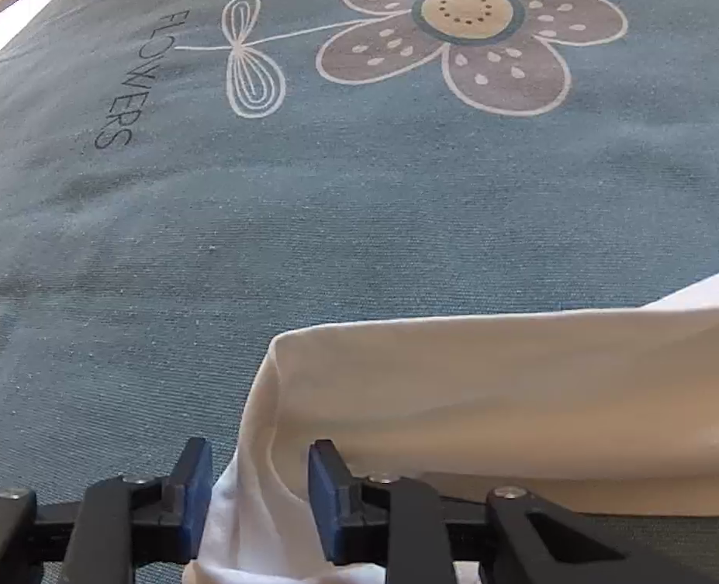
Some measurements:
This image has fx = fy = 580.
How far off is the spot at (575, 140) from whoever took this picture? I need it in inches.
=> 9.4 in
How far off is the spot at (642, 233) from whoever took this picture? I need it in inches.
=> 8.2 in
How far off is the spot at (554, 321) from whoever took this picture? I need it in inches.
=> 5.7 in
